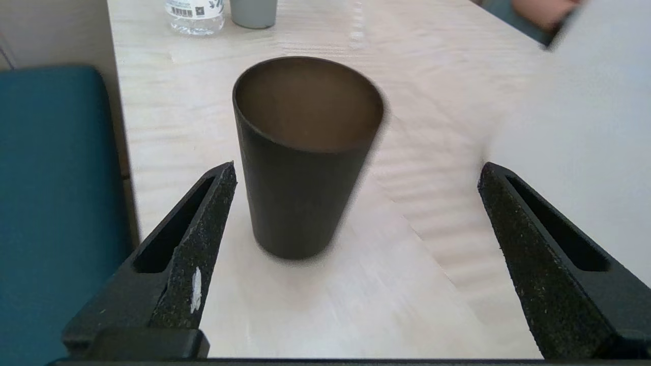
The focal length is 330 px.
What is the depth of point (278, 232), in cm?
20.2
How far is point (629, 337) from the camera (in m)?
0.061
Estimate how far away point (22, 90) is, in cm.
74.2
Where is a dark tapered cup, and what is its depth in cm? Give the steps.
Pixel: (308, 104)
Edges: (301, 57), (329, 242)
Apparent span = √((329 − 301)² + (242 − 57)²) = 187 px
Actual span ≈ 11.6 cm
Distance = focal length × actual span ÷ apparent span = 330 × 11.6 ÷ 187 = 20.5 cm
